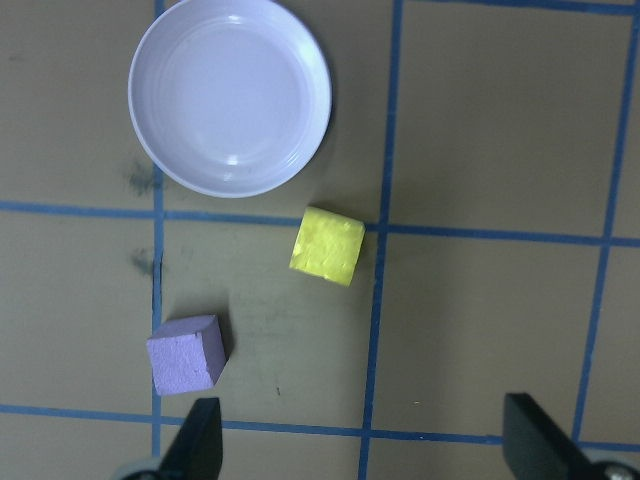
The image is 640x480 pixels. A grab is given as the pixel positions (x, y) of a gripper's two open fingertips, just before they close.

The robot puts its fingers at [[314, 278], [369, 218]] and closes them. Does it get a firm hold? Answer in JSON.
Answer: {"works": true}

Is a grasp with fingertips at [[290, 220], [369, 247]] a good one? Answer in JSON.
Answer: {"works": true}

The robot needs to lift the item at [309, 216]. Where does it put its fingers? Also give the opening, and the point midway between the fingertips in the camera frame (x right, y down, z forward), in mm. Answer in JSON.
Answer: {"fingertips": [[289, 230], [366, 253]], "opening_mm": 82, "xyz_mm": [2, 5, 466]}

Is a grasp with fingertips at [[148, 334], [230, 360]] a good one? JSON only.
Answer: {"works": true}

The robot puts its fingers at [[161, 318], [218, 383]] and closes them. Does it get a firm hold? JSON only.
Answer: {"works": true}

